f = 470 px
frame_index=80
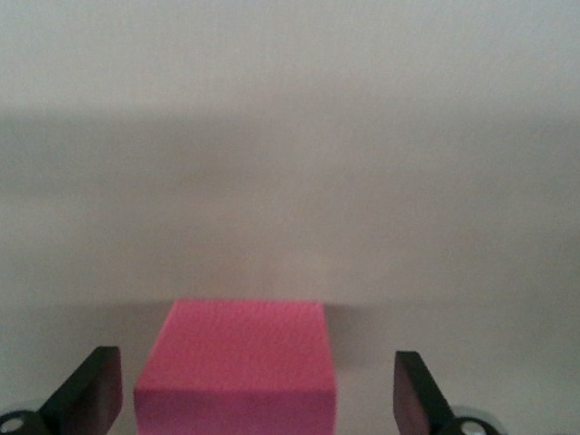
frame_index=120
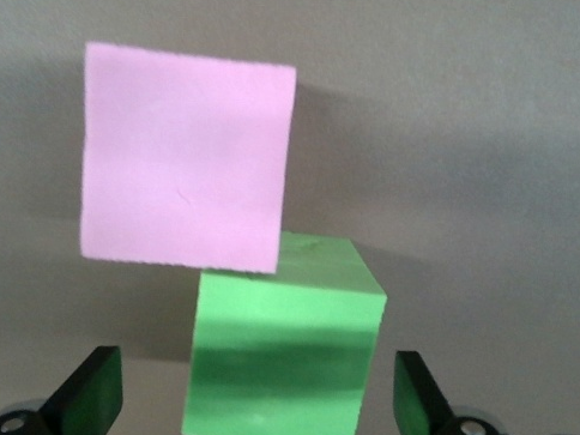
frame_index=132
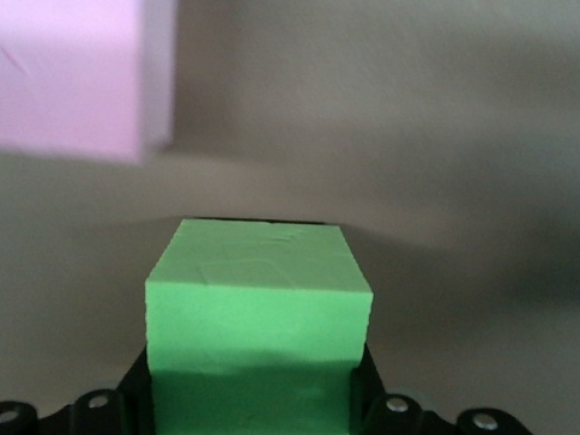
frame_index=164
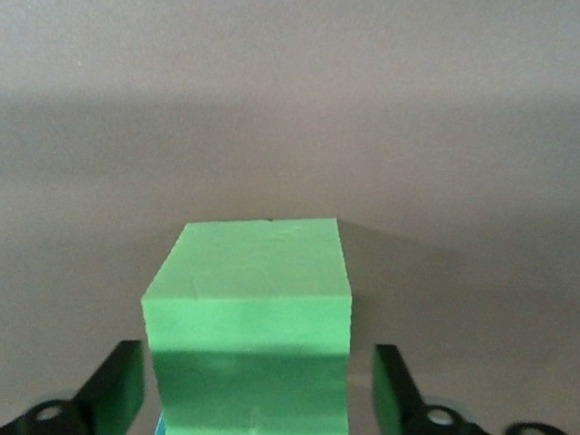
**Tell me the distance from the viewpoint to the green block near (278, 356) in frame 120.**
The depth is 15 centimeters.

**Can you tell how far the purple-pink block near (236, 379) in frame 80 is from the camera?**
Its depth is about 13 centimeters.

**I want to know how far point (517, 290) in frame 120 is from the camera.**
Its depth is about 22 centimeters.

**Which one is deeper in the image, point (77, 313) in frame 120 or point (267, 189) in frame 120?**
That's point (77, 313) in frame 120.

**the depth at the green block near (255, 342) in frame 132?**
13 centimeters, roughly.

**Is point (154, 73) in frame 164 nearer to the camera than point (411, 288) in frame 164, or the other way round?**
Point (154, 73) in frame 164 is in front.

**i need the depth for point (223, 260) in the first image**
Approximately 18 centimeters.

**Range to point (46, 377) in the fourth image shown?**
21 centimeters, roughly.

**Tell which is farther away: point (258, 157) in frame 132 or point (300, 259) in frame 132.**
Point (258, 157) in frame 132 sits farther back.

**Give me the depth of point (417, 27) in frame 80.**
The camera is 15 centimeters from point (417, 27) in frame 80.

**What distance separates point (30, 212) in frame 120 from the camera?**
The depth is 19 centimeters.

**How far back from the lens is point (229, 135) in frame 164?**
17 centimeters, roughly.

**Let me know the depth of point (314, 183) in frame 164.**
That's 18 centimeters.

